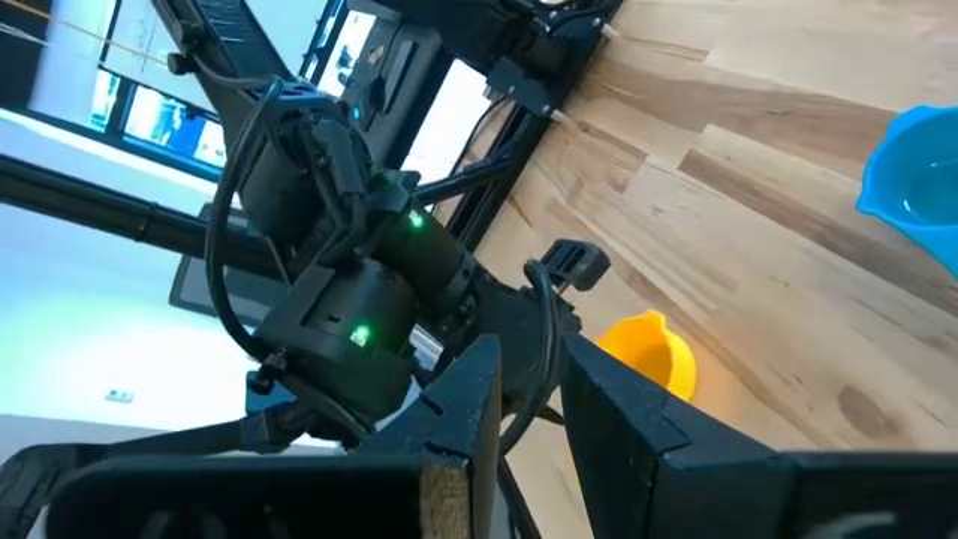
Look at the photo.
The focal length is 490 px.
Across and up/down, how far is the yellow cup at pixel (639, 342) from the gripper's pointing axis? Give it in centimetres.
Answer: It's 10.5 centimetres right and 12.4 centimetres down in the gripper's frame.
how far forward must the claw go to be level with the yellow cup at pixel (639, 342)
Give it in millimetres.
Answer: About 231 millimetres along the axis.
